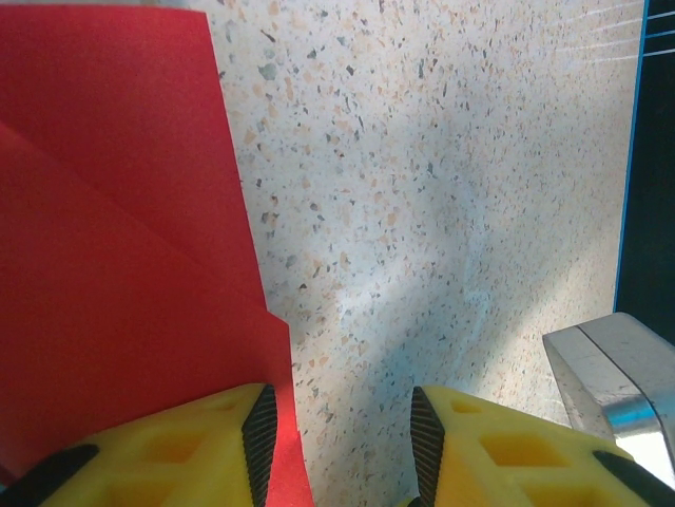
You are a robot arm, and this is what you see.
Input: In a straight line, how far is the paper near (117, 265) from the fingertips (meters)?
Output: 0.056
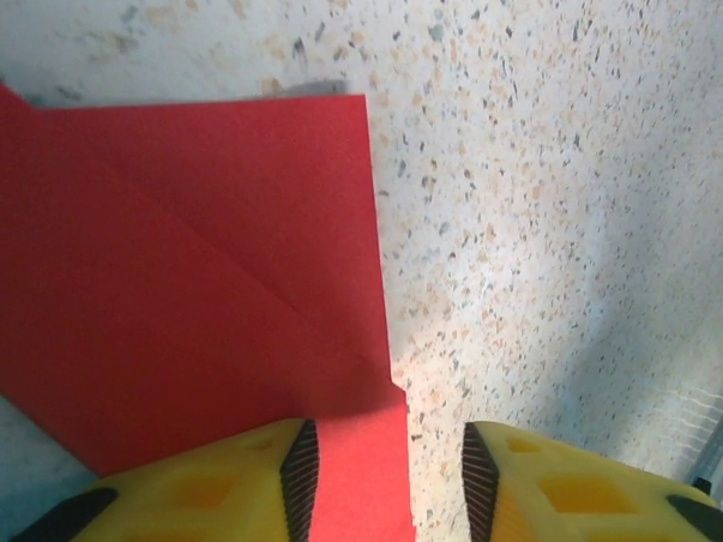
Input: In a straight line, how far is the creased paper near (204, 307) from the fingertips (meters)?
Output: 0.045
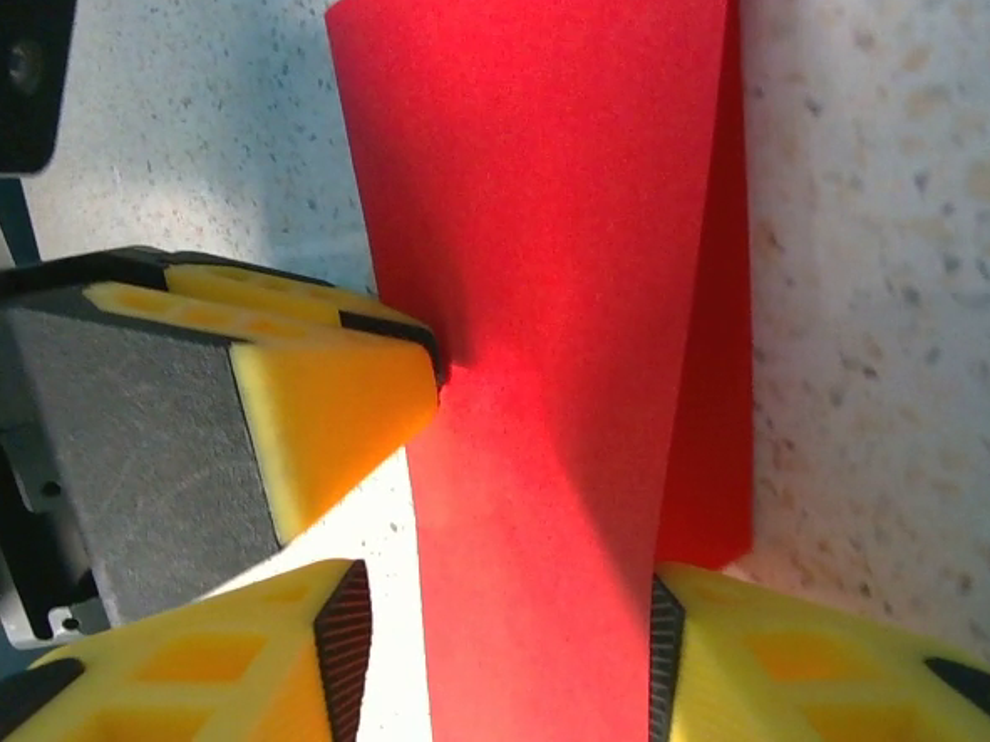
Input: In a straight line, how far is the sheet near (536, 273) from the fingertips (meters)?
Output: 0.052
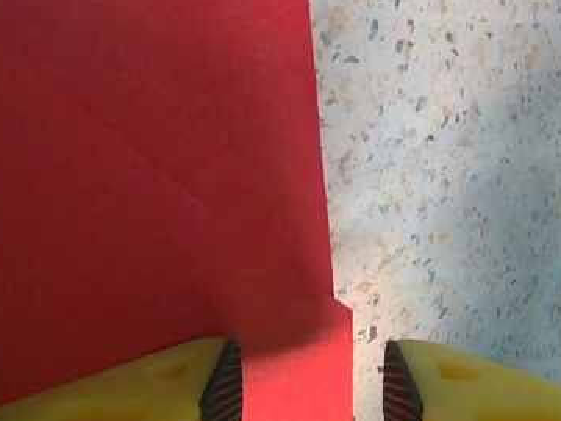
Input: In a straight line, how far is the paper near (55, 176) from the fingertips (meters)?
Output: 0.048
